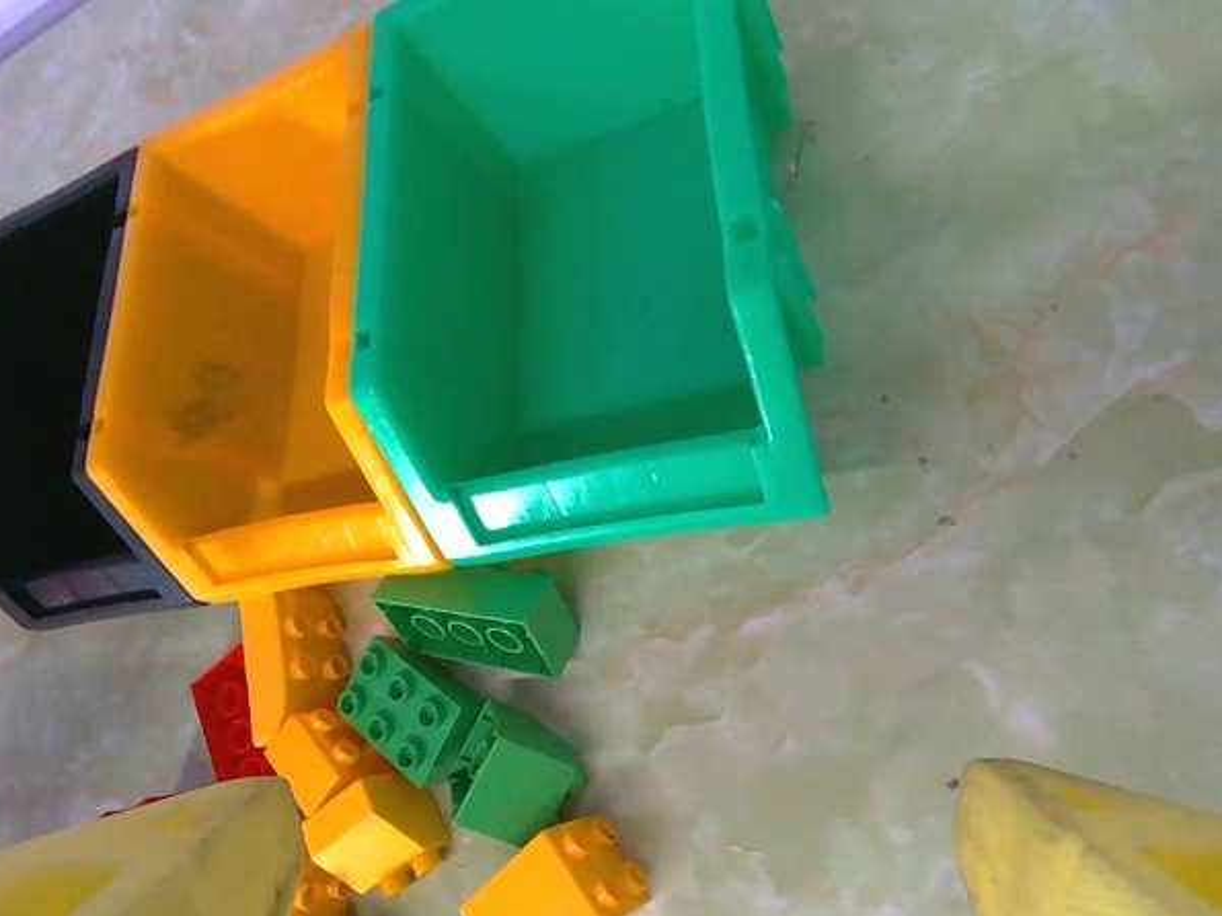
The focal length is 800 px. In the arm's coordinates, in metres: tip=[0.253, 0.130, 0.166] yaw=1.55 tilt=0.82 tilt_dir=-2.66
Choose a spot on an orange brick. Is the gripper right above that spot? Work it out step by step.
Orange brick: at (567, 888)
Where the gripper would land: (878, 745)
Gap right in the picture ≈ -0.082 m
Gap up in the picture ≈ -0.038 m
Picture right, in the arm's axes = (cos(yaw), sin(yaw)) = (cos(1.55), sin(1.55)) = (0.021, 1.000)
Picture up, in the arm's axes = (-sin(yaw), cos(yaw)) = (-1.000, 0.021)
Move = gap right * picture right + gap up * picture up = -0.082 * (0.021, 1.000) + (-0.038) * (-1.000, 0.021) = (0.036, -0.083) m
Goal = tip + move = (0.253, 0.130) + (0.036, -0.083) = (0.289, 0.047) m
Length of the move = sqrt(0.036^2 + (-0.083)^2) = 0.090 m
Lined up (within 0.02 m)? 0.090 >= 0.02, so no
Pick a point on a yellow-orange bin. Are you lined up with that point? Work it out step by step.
Yellow-orange bin: at (220, 452)
Where the gripper would land: (878, 745)
Gap right in the picture ≈ -0.229 m
Gap up in the picture ≈ 0.111 m
Picture right, in the arm's axes = (cos(yaw), sin(yaw)) = (cos(1.55), sin(1.55)) = (0.021, 1.000)
Picture up, in the arm's axes = (-sin(yaw), cos(yaw)) = (-1.000, 0.021)
Move = gap right * picture right + gap up * picture up = -0.229 * (0.021, 1.000) + 0.111 * (-1.000, 0.021) = (-0.116, -0.227) m
Goal = tip + move = (0.253, 0.130) + (-0.116, -0.227) = (0.137, -0.097) m
Length of the move = sqrt((-0.116)^2 + (-0.227)^2) = 0.255 m
Lined up (within 0.02 m)? 0.255 >= 0.02, so no
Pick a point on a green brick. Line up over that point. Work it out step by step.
Green brick: at (493, 617)
Where the gripper would land: (878, 745)
Gap right in the picture ≈ -0.105 m
Gap up in the picture ≈ 0.040 m
Picture right, in the arm's axes = (cos(yaw), sin(yaw)) = (cos(1.55), sin(1.55)) = (0.021, 1.000)
Picture up, in the arm's axes = (-sin(yaw), cos(yaw)) = (-1.000, 0.021)
Move = gap right * picture right + gap up * picture up = -0.105 * (0.021, 1.000) + 0.040 * (-1.000, 0.021) = (-0.042, -0.104) m
Goal = tip + move = (0.253, 0.130) + (-0.042, -0.104) = (0.211, 0.026) m
Length of the move = sqrt((-0.042)^2 + (-0.104)^2) = 0.112 m
Lined up already (within 0.02 m)? 0.112 >= 0.02, so no
